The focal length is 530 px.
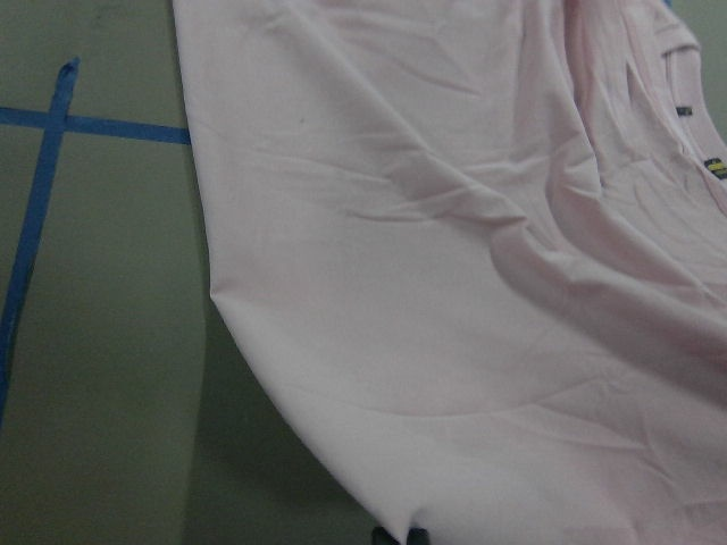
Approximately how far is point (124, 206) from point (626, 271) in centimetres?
30.2

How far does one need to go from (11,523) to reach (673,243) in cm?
40.5

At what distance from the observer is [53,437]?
0.26 metres

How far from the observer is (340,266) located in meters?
0.30

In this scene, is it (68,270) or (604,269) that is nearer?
(68,270)

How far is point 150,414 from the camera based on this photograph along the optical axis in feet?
0.88

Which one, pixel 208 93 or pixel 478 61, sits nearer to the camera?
pixel 208 93

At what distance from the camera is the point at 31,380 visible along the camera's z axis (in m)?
0.26

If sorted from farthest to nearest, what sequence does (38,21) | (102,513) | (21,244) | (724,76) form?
(724,76) → (38,21) → (21,244) → (102,513)

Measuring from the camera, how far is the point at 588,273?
12.72 inches

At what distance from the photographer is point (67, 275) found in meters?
0.28

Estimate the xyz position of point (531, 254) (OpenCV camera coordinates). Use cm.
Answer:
(10.2, -1.3, 32.2)

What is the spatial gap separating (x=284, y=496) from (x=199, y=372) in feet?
0.25

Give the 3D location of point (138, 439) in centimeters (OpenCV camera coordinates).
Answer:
(-11.4, 8.3, 26.5)

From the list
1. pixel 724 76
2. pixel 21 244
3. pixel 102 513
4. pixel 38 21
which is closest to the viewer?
pixel 102 513

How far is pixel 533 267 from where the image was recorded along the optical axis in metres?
0.32

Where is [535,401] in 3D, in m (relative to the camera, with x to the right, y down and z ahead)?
(0.098, 0.072, 0.302)

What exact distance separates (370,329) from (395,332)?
0.047ft

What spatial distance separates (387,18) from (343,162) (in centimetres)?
11.3

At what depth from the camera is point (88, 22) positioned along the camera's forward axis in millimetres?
316

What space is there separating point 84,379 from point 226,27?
225 millimetres

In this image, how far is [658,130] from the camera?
14.54 inches

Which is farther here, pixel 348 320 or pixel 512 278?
pixel 512 278
